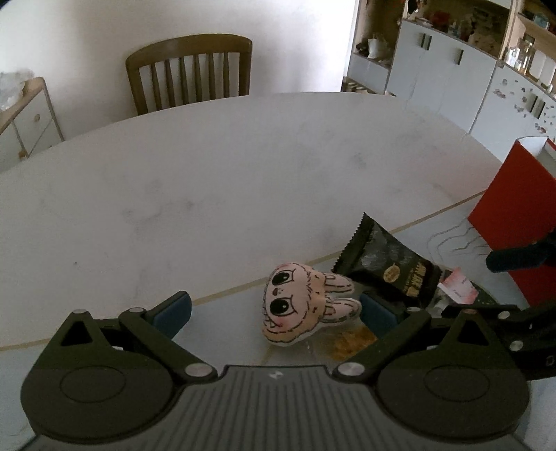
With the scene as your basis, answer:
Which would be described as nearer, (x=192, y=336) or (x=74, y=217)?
(x=192, y=336)

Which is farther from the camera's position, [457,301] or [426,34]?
[426,34]

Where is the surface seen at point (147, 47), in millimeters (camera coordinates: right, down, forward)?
(-428, -618, 626)

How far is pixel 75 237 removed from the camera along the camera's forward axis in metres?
0.181

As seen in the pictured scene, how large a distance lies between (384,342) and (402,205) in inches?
7.57

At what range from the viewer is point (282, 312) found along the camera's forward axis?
0.445 feet

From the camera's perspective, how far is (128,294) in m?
0.156

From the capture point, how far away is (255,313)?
15.7cm

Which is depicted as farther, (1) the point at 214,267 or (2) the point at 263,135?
(2) the point at 263,135

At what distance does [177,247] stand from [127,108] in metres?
0.924

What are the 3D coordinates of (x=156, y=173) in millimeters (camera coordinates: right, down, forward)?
(-119, -58, 236)

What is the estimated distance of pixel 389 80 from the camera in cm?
200.5

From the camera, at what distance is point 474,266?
189 mm

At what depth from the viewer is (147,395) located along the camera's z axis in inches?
1.71

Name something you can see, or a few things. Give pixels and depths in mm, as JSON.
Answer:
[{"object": "soft plush bunny", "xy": [299, 309], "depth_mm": 134}]

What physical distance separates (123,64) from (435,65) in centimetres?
213.9

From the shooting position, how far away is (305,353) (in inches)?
5.60

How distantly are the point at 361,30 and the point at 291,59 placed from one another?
202.8 cm
